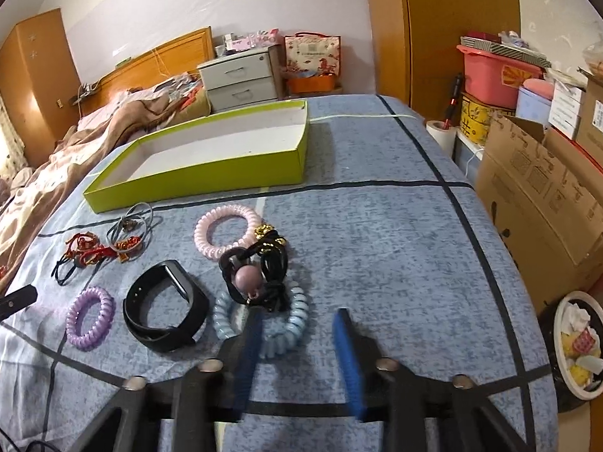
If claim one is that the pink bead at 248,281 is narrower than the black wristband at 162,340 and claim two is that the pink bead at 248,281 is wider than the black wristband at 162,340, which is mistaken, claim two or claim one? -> claim two
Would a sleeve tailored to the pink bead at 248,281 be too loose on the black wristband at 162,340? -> no
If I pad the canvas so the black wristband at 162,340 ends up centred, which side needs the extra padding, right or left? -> left
